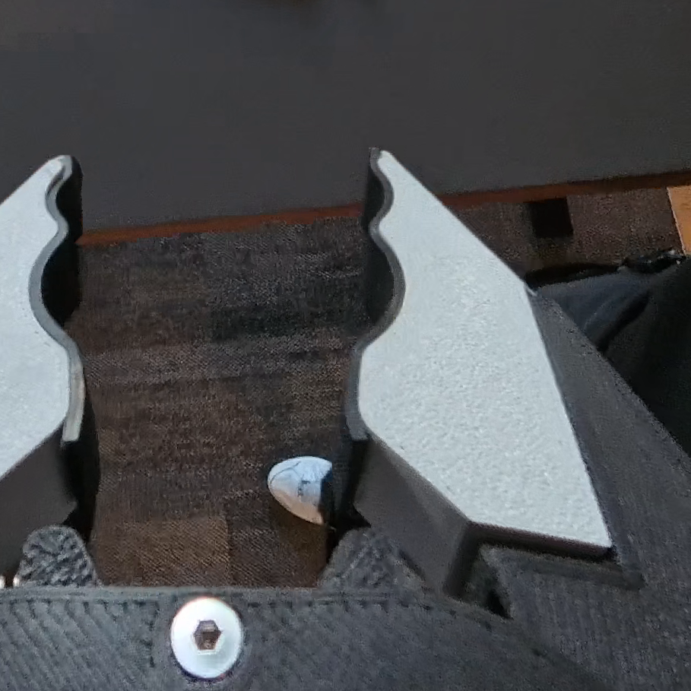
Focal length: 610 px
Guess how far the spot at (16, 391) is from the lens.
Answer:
7.3 centimeters
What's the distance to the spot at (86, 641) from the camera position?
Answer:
5.3 centimeters
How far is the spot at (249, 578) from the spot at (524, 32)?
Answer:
119.7 centimeters
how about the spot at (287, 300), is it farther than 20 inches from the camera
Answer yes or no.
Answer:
yes
